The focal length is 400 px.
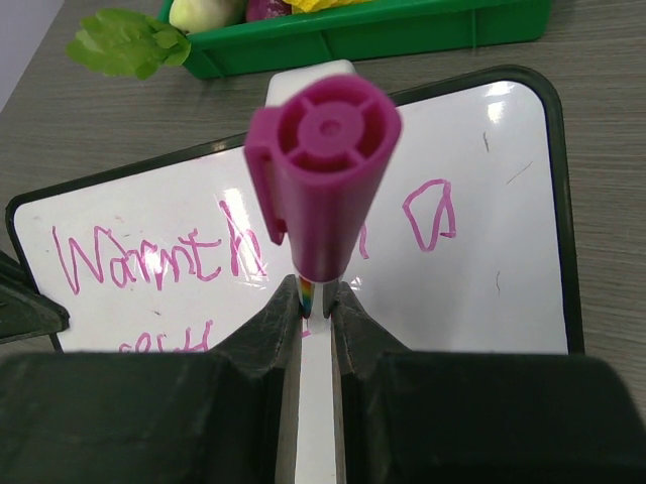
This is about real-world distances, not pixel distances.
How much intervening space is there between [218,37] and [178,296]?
0.253 m

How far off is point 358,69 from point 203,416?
368 mm

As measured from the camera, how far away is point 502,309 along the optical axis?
0.164m

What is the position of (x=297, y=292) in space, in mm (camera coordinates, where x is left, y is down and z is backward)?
(9, 16, -124)

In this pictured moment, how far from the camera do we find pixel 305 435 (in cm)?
21.2

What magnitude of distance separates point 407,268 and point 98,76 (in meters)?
0.532

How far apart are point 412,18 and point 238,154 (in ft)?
0.671

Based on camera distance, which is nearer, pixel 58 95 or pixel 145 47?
pixel 145 47

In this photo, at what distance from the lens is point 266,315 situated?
0.104m

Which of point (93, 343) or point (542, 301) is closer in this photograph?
point (542, 301)

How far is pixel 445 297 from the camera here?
17.0 cm

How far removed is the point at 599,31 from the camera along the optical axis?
0.288 meters

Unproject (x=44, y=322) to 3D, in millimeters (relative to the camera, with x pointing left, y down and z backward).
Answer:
(171, 49, -239)

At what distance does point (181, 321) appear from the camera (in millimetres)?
217

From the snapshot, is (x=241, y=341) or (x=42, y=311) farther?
(x=42, y=311)

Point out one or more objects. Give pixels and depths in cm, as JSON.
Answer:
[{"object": "magenta marker", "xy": [323, 172], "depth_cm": 4.9}, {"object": "whiteboard", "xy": [495, 291], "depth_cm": 16.3}, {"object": "green leaf", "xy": [125, 40], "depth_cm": 35.2}]

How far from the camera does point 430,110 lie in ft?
0.498

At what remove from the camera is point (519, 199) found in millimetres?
152
